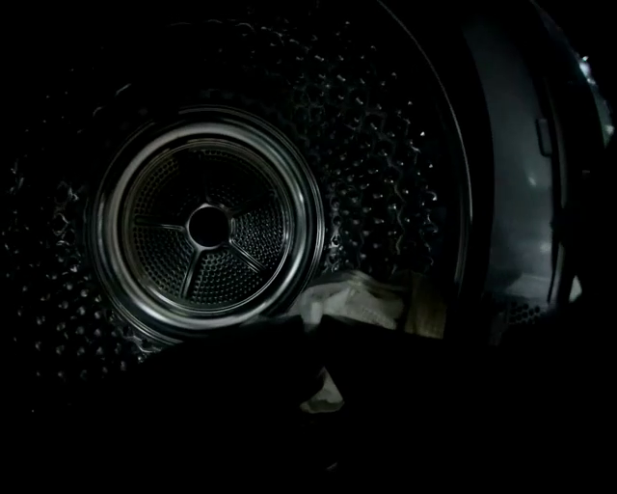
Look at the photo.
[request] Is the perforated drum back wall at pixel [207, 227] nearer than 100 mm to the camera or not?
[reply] No
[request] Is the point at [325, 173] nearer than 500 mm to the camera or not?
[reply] Yes
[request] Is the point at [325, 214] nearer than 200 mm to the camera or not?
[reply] No
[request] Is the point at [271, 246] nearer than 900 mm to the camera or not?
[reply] Yes
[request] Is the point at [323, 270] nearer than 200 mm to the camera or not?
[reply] No
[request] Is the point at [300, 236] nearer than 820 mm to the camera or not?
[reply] Yes
